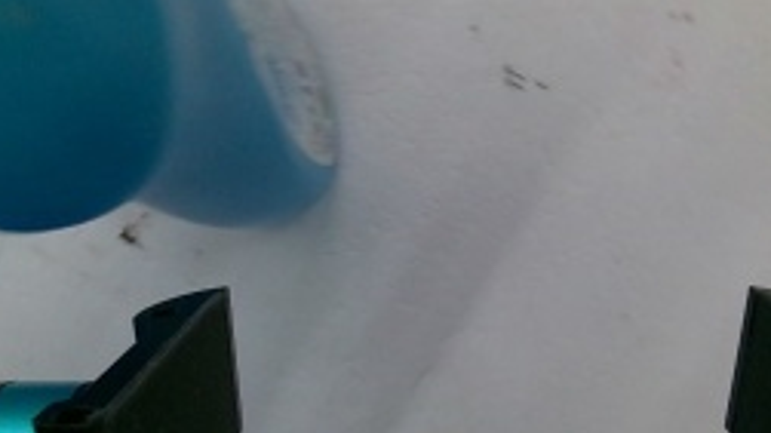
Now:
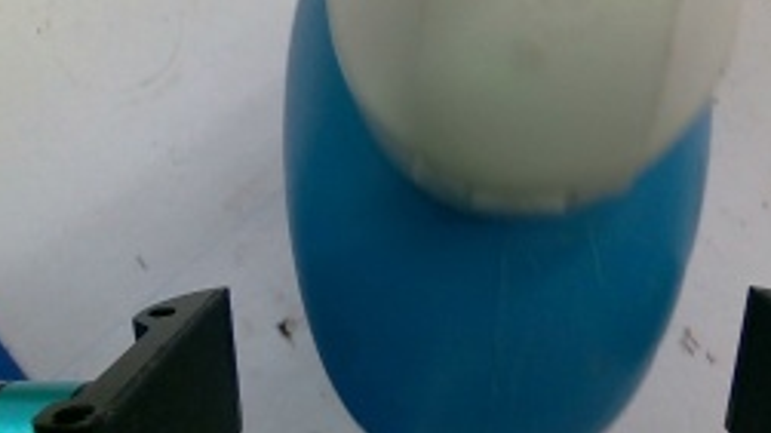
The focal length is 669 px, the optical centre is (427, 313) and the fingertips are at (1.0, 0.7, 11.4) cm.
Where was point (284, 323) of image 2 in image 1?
[125, 231]
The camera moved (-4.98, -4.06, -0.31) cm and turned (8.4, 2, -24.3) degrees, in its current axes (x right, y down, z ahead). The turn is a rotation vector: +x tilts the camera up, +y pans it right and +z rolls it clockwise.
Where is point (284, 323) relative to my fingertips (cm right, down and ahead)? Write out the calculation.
Same point in image 1: (125, 231)
Lens distortion: small
Without the rotation = (125, 231) rotated by (-8.4, -2, 24.3) degrees = (144, 205)
Shift in x = 144 − 284 = -140 px
Pixels from centre = 144 − 427 = -283 px
Depth = (focal length × move right − pixels from centre × move ahead) ÷ shift = (669 × (-4.98) − (-283) × (-0.31)) ÷ (-140) = (-3331.62 − 87.73) ÷ (-140) = -3419.35 ÷ (-140) = 24.4 cm
Right of the camera = (x − centre x) × depth ÷ focal length = (284 − 427) × 24.4 ÷ 669 = -5.2 cm
Down from the camera = (y − centre y) × depth ÷ focal length = (323 − 313) × 24.4 ÷ 669 = 0.4 cm
Offset = (right, down, depth) − fingertips = (-5.2, 0.4, 24.4) − (1.0, 0.7, 11.4) = (-6.2, -0.3, 13.0) cm
Between the fingers? no
